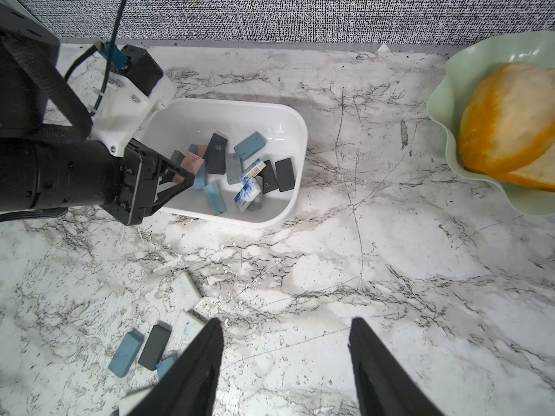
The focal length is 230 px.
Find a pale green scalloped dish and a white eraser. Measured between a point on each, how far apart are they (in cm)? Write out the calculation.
Pale green scalloped dish: pixel (466, 74), depth ~ 31.6 cm
White eraser: pixel (186, 291), depth ~ 32.4 cm
Offset in the image plane ~ 47.3 cm
Depth offset = 32.4 - 31.6 = 0.8 cm
Straight-line distance = sqrt(offset in the image plane**2 + depth offset**2) = sqrt(47.3**2 + 0.8**2) = 47.3 cm
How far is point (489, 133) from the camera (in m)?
0.27
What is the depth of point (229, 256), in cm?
34.0
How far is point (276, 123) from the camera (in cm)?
35.2
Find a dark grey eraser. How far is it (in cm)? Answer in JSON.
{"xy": [158, 338], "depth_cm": 31.3}
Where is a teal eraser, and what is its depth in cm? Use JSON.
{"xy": [130, 345], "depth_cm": 31.5}
